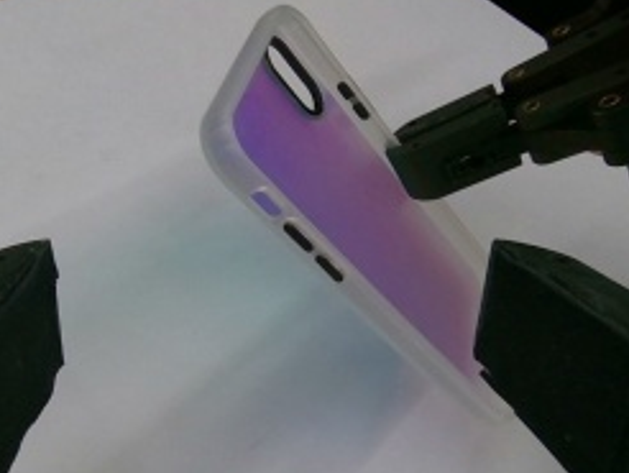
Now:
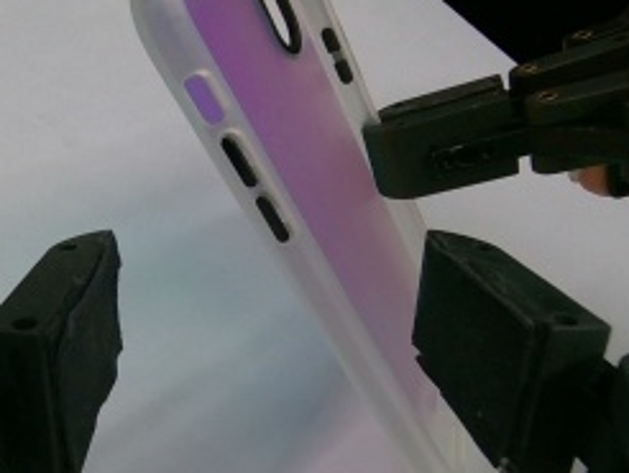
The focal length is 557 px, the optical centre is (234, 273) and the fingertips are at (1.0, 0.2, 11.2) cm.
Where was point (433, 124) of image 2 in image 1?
[442, 141]
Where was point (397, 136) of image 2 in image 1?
[415, 155]
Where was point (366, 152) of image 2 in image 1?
[393, 167]
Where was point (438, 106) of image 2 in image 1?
[444, 122]
